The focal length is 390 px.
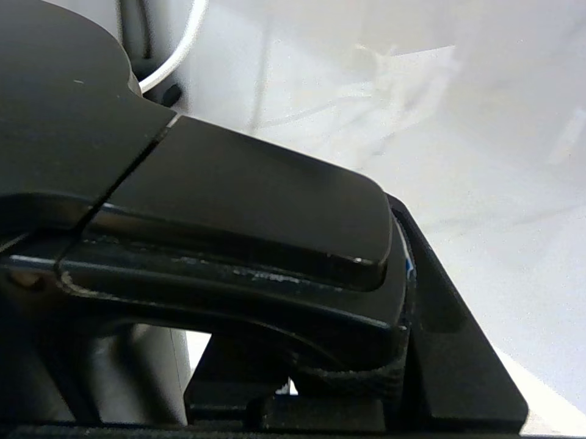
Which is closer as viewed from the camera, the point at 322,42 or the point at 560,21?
the point at 560,21

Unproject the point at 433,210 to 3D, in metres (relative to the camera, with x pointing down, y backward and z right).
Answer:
(-0.006, -0.276, 0.100)

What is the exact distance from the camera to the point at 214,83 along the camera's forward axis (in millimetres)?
402

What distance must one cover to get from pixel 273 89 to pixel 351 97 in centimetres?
8.4

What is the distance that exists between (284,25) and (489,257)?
0.23 meters

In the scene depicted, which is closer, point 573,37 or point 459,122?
point 573,37

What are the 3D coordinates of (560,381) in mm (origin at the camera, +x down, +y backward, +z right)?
(109, -255, 179)

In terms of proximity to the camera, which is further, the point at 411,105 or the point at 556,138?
the point at 411,105

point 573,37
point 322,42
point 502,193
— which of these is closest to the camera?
point 573,37

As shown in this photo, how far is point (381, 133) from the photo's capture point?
28.5 centimetres

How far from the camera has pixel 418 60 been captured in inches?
9.78

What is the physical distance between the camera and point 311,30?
298 millimetres

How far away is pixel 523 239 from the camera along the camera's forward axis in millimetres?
240

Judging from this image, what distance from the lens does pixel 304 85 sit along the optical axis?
12.60 inches

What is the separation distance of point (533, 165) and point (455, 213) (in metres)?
0.06

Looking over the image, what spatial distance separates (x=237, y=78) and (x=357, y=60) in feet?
0.45

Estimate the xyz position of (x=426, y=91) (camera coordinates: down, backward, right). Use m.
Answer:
(-0.083, -0.252, 0.086)

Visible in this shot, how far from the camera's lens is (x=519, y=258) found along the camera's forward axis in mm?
246

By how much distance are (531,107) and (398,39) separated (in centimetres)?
9.3

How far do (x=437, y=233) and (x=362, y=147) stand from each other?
8.5 centimetres

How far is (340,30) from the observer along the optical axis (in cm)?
28.0

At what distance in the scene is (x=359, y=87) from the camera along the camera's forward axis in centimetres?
28.5

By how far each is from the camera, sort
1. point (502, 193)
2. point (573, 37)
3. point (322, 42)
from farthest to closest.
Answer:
point (322, 42) → point (502, 193) → point (573, 37)
